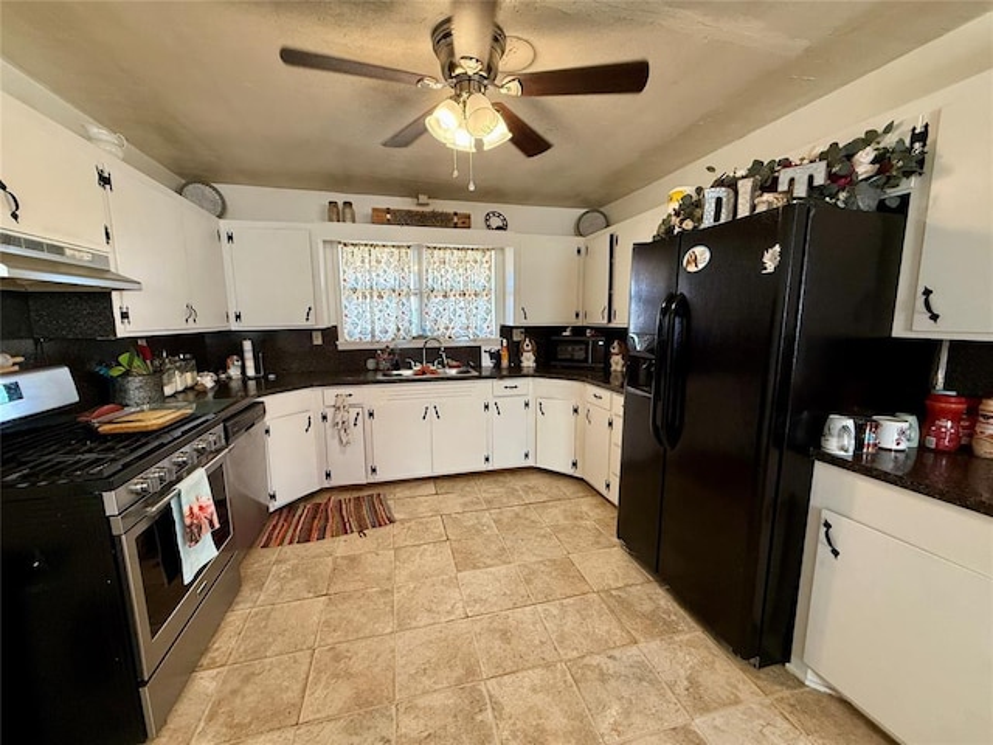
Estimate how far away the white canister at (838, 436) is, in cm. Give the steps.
Opposite edges: (838, 414), (838, 456)
True span ≈ 14.9 cm
Span in pixels = 456 - 414 = 42 px
Focal length ≈ 400 px
Distance = focal length · true span / span in pixels = 400 · 14.9 / 42 = 141.9 cm
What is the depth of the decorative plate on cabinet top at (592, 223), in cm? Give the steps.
Opposite edges: (574, 224), (609, 224)
True span ≈ 34.3 cm
Span in pixels = 609 - 574 = 35 px
Distance = focal length · true span / span in pixels = 400 · 34.3 / 35 = 392.0 cm
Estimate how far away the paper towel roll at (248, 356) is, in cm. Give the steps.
Opposite edges: (246, 339), (250, 378)
True span ≈ 31.1 cm
Span in pixels = √((250 - 246)² + (378 - 339)²) = 39 px
Distance = focal length · true span / span in pixels = 400 · 31.1 / 39 = 319.0 cm
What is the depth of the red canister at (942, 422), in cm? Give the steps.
Opposite edges: (944, 391), (944, 452)
True span ≈ 22.4 cm
Span in pixels = 452 - 391 = 61 px
Distance = focal length · true span / span in pixels = 400 · 22.4 / 61 = 146.9 cm
